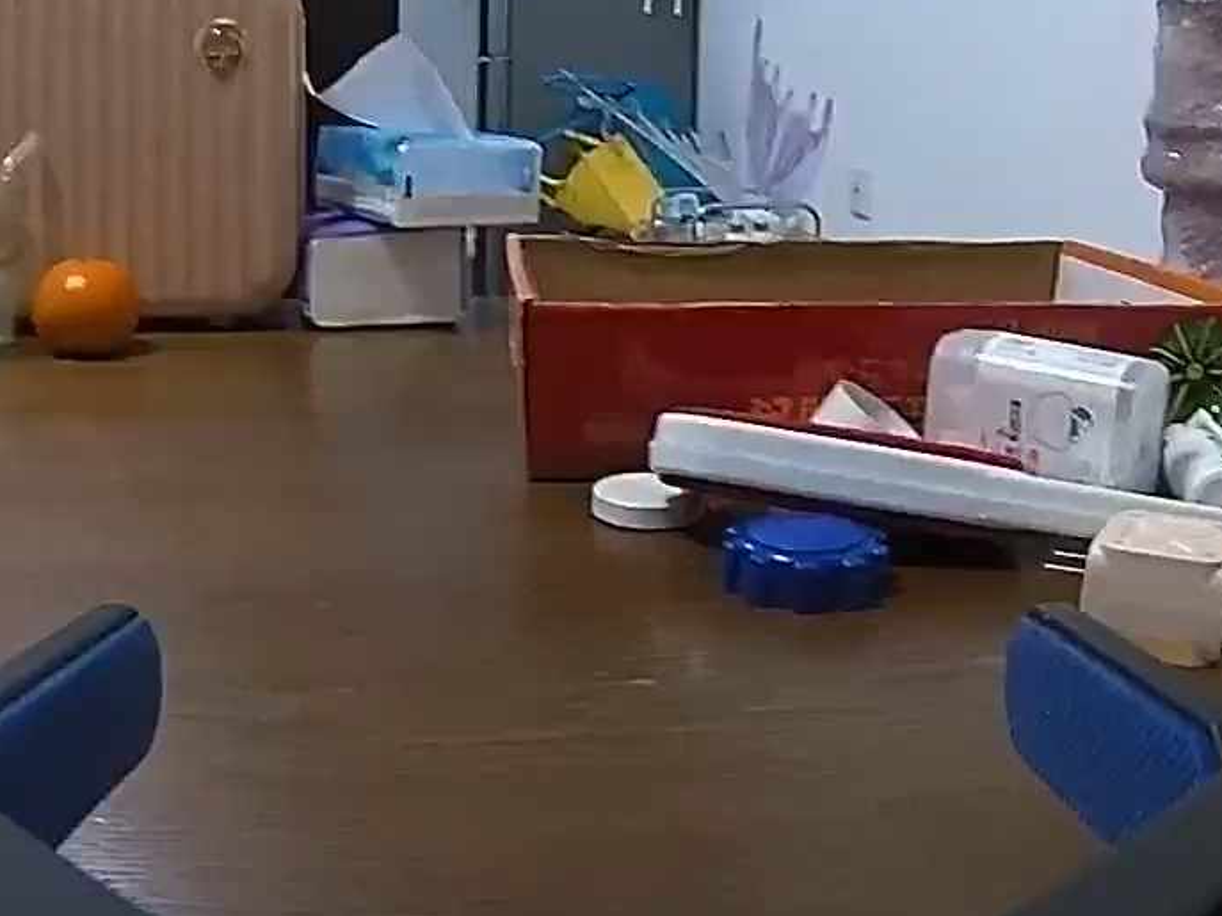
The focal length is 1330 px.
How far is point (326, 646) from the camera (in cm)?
35.8
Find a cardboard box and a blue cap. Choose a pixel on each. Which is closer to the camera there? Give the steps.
Cardboard box: pixel (628, 335), depth ≈ 50.9 cm
Blue cap: pixel (787, 561), depth ≈ 38.7 cm
Comparison: 38.7 < 50.9
Answer: blue cap
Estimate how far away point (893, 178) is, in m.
2.161
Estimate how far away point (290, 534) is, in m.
0.450
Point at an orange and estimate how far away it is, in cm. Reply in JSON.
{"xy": [84, 303], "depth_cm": 71.0}
